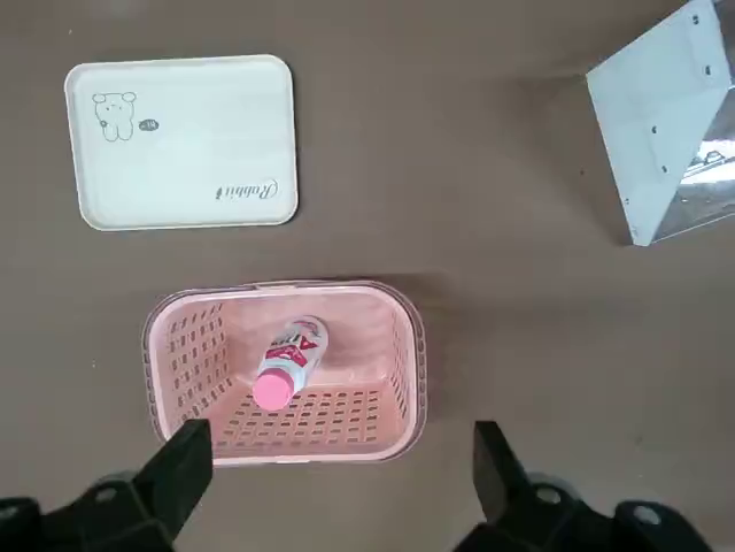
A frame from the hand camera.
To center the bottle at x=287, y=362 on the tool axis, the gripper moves 82 millimeters left and 72 millimeters down.
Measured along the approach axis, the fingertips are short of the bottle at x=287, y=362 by 301 millimeters.
